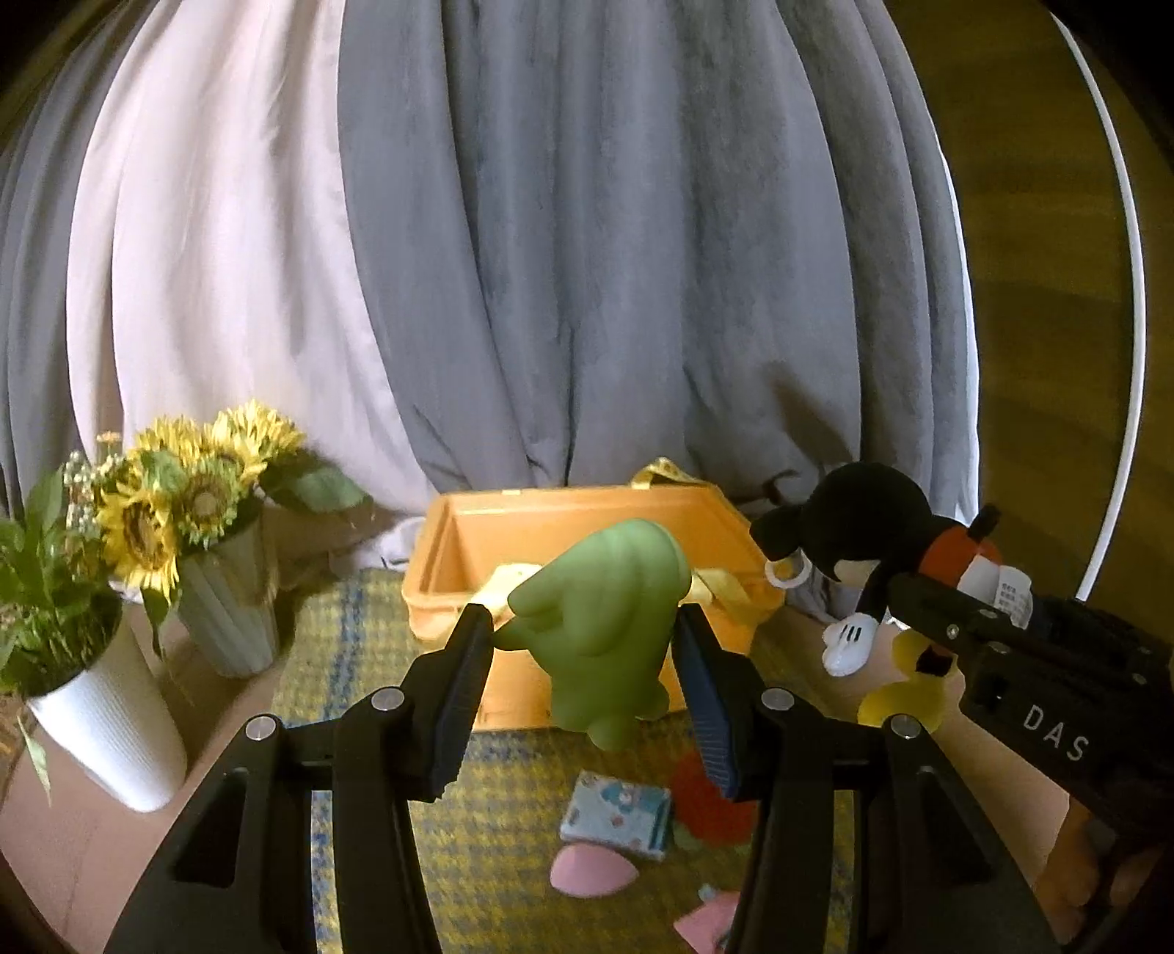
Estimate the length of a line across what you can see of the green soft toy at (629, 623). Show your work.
Actual size ≈ 4.5 cm
Edges: (551, 682), (690, 578)
Apparent size = √((690 - 551)² + (682 - 578)²) = 174 px
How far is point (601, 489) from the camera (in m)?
0.46
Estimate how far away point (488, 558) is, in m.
0.46
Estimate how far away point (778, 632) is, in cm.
46.0
